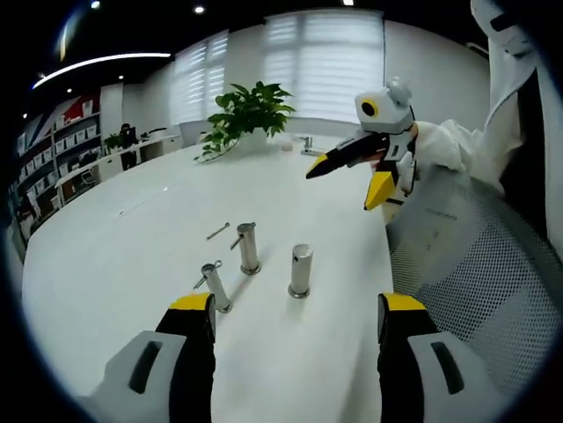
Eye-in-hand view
Find which of the spot at pixel x=155, y=249 and the spot at pixel x=325, y=350 lies farther from the camera. The spot at pixel x=155, y=249.
How much distance separates the camera from the spot at pixel x=160, y=129 (inches)? A rough figure will do. 104 inches.
Depth check: is the spot at pixel x=153, y=189 in front of the spot at pixel x=191, y=282 from the camera's point of view? Reply YES or NO. NO.
I'd like the distance from the camera to the spot at pixel x=420, y=174. I need it in inches. A rough figure will do. 11 inches.
Taking depth into account, what's the distance between the spot at pixel x=191, y=282 and the spot at pixel x=325, y=350 (inches)? A rough figure will do. 7 inches.
What's the camera depth reading for the spot at pixel x=373, y=81 (inches)? A rough figure will do. 67 inches.
